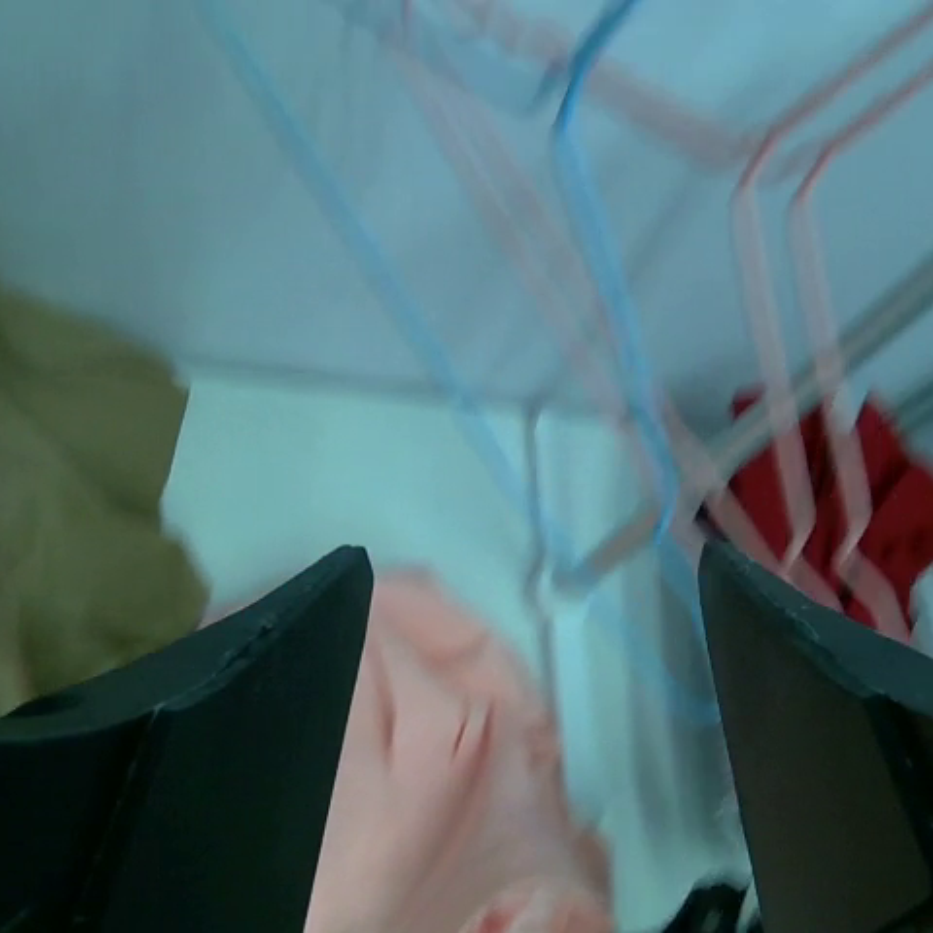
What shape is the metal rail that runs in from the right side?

Long, straight bar

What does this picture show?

A blurry view between two dark gripper fingers shows blue and pink hangers on a rail, with olive, pink and red fabric around a pale surface.

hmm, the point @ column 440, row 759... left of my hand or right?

left

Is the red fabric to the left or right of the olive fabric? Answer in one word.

Right

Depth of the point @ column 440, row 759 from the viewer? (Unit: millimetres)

523 mm

